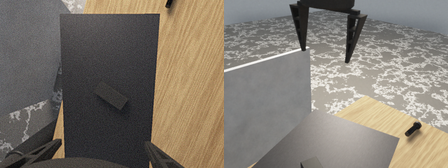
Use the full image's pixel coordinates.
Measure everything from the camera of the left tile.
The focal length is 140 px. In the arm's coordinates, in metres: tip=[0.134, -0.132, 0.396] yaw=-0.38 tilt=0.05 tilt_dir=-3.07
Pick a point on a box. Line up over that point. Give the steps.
Box: pixel (111, 95)
Where the gripper would land: (115, 94)
Offset right in the image ≈ -0.014 m
Offset up in the image ≈ -0.005 m
Image right, in the arm's axes = (cos(yaw), sin(yaw)) = (cos(-0.38), sin(-0.38)) = (0.929, -0.371)
Image up, in the arm's axes = (-sin(yaw), cos(yaw)) = (0.371, 0.929)
Move = offset right × image right + offset up × image up = -0.014 × (0.929, -0.371) + (-0.005) × (0.371, 0.929) = (-0.015, 0.001) m
New position = tip + move = (0.134, -0.132) + (-0.015, 0.001) = (0.119, -0.131) m
Distance to move = √((-0.015)² + 0.001²) = 0.015 m
Lined up to begin with (within 0.02 m)? 0.015 < 0.02, so yes
